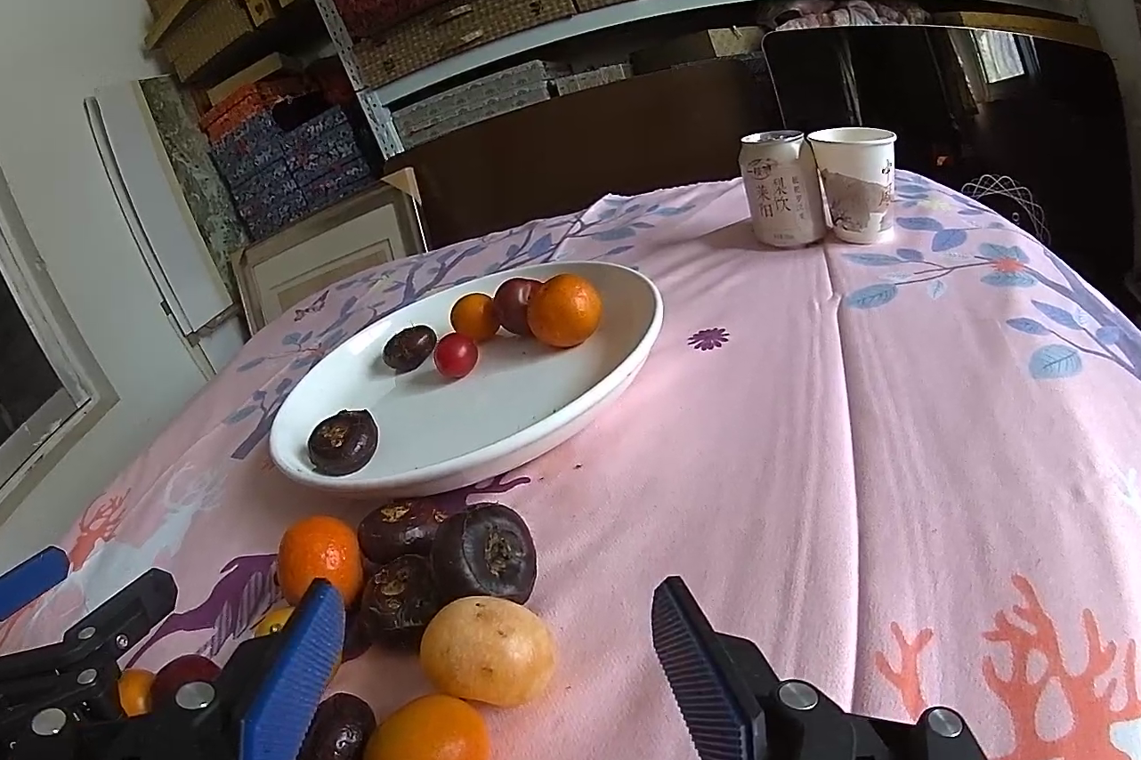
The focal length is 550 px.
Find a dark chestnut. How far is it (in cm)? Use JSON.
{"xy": [484, 552], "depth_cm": 19.2}
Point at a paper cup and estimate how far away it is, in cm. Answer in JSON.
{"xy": [854, 157], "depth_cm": 28.9}
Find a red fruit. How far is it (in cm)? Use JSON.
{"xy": [454, 355], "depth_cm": 34.9}
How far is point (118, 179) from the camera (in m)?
1.109
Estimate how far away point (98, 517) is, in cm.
40.8
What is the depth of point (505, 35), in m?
0.949
